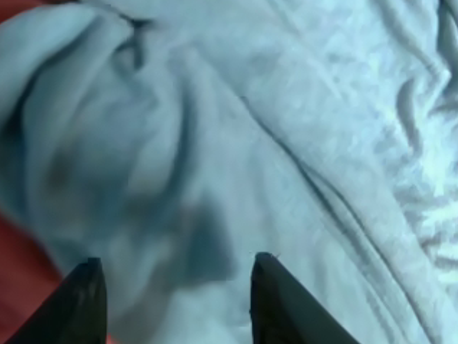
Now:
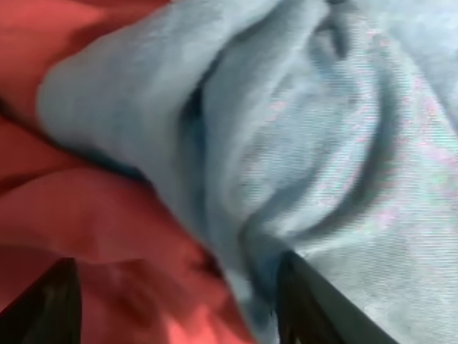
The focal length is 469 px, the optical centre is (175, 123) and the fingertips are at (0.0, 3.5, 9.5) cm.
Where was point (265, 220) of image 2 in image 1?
[87, 212]
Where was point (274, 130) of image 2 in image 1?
[87, 136]
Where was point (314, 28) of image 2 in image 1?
[116, 46]
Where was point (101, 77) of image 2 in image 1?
out of view
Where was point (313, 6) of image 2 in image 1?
[111, 28]
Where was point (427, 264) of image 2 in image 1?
[237, 233]
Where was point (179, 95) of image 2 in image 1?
out of view
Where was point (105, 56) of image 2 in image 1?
out of view
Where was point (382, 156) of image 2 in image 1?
[186, 147]
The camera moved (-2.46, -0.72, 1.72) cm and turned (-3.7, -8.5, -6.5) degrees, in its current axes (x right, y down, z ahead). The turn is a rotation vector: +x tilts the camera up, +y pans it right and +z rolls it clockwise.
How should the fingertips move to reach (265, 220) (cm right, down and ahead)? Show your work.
Match in image 1: (87, 212)
Lens distortion: small
With the camera's turn undone = (87, 212) rotated by (3.7, 8.5, 6.5) degrees = (150, 173)
Disparity in x = 150 - 265 = -115 px
Pixels from centre = 150 - 175 = -25 px
Depth = (focal length * move right - pixels from centre * move ahead) / disparity = (469 * (-2.46) - (-25) * 1.72) / (-115) = (-1153.74 - (-43)) / (-115) = -1110.74 / (-115) = 9.7 cm
Right of the camera = (x - centre x) * depth / focal length = (265 - 175) * 9.7 / 469 = 1.9 cm
Down from the camera = (y - centre y) * depth / focal length = (220 - 123) * 9.7 / 469 = 2.0 cm
Offset = (right, down, depth) - fingertips = (1.9, 2.0, 9.7) - (0.0, 3.5, 9.5) = (1.9, -1.5, 0.2) cm
Between the fingers? maybe
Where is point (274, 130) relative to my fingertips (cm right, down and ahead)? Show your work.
Match in image 1: (87, 136)
Lens distortion: small
With the camera's turn undone = (87, 136) rotated by (3.7, 8.5, 6.5) degrees = (158, 100)
Disparity in x = 158 - 274 = -116 px
Pixels from centre = 158 - 175 = -17 px
Depth = (focal length * move right - pixels from centre * move ahead) / disparity = (469 * (-2.46) - (-17) * 1.72) / (-116) = (-1153.74 - (-29.24)) / (-116) = -1124.5 / (-116) = 9.7 cm
Right of the camera = (x - centre x) * depth / focal length = (274 - 175) * 9.7 / 469 = 2.0 cm
Down from the camera = (y - centre y) * depth / focal length = (130 - 123) * 9.7 / 469 = 0.1 cm
Offset = (right, down, depth) - fingertips = (2.0, 0.1, 9.7) - (0.0, 3.5, 9.5) = (2.0, -3.4, 0.2) cm
Between the fingers? no
